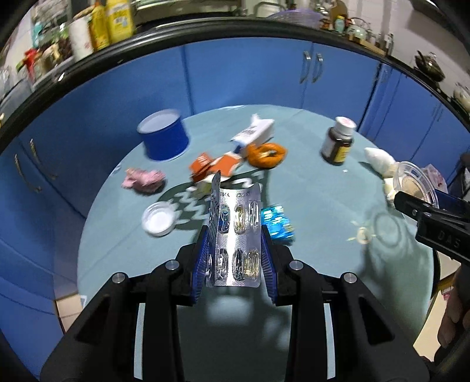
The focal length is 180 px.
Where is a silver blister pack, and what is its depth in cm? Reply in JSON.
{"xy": [234, 264], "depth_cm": 11.4}
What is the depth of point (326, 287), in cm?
6.4
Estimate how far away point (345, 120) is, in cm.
21.2
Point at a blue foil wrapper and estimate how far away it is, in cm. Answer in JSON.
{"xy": [278, 223], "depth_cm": 16.9}
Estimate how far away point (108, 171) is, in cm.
32.8
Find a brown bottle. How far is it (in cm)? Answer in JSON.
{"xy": [338, 142], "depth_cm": 22.2}
